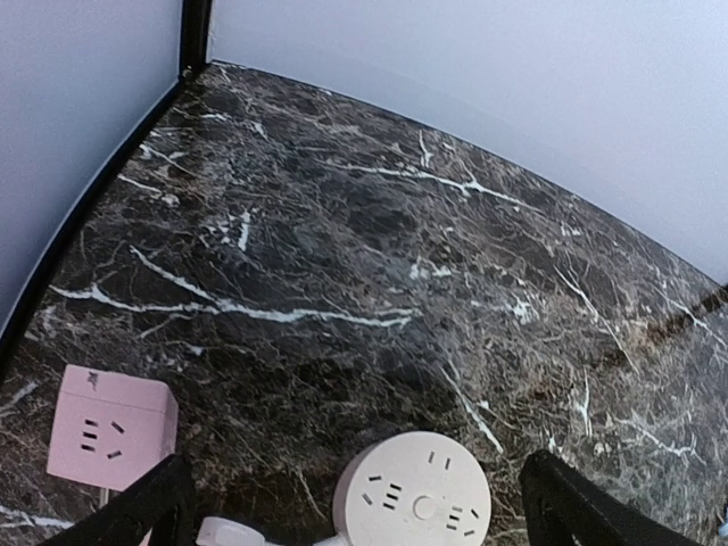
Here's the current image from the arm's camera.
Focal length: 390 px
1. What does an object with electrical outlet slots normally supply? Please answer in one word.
Electricity
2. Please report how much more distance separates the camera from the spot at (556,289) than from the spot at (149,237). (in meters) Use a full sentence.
The depth of the spot at (556,289) exceeds that of the spot at (149,237) by 0.112 m.
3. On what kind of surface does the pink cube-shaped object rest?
The pink cube-shaped object rests on a dark, marble-patterned surface with white veins.
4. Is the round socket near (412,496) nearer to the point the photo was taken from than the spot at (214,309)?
Yep
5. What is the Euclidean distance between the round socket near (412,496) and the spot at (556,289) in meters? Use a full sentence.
Measured point to point, the round socket near (412,496) and the spot at (556,289) are 0.286 m apart.
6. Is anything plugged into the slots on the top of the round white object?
No, the visible slots on the top of the round white object are empty.
